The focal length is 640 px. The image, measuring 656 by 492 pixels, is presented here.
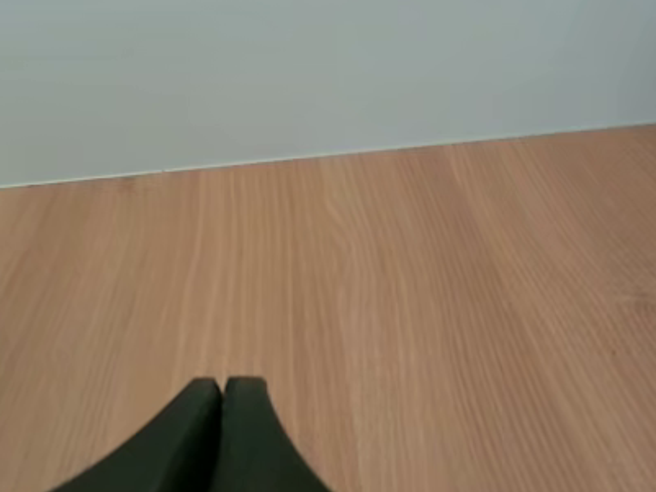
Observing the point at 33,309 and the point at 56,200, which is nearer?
the point at 33,309

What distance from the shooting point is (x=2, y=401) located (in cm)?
27.9

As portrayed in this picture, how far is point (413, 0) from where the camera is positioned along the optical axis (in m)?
0.376

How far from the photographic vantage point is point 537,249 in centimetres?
34.3

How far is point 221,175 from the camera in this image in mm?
423

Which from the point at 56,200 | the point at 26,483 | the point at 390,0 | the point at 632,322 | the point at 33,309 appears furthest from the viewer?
the point at 56,200

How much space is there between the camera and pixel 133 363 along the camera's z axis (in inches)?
11.55

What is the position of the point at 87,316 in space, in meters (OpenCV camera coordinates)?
(-0.124, 0.036, 0.321)

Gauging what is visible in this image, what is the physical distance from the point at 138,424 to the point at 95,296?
9.4 centimetres

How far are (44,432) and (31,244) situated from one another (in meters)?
0.148

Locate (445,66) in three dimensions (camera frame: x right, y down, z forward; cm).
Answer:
(7.4, -11.5, 40.4)

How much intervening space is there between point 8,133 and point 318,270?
23.2 cm

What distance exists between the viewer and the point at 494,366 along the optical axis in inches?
11.03

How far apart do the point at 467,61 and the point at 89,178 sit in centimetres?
26.4

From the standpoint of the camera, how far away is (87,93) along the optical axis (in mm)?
392

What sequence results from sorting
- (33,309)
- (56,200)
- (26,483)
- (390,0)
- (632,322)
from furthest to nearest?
(56,200) > (390,0) > (33,309) > (632,322) > (26,483)

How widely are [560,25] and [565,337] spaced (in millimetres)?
209

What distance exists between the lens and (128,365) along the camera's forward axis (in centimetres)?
29.3

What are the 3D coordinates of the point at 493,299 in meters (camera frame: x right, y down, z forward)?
(0.080, 0.026, 0.314)

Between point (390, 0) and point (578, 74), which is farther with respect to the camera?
point (578, 74)

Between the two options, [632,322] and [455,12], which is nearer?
[632,322]

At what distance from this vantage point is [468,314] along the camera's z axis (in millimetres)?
307

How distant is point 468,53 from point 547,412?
235mm
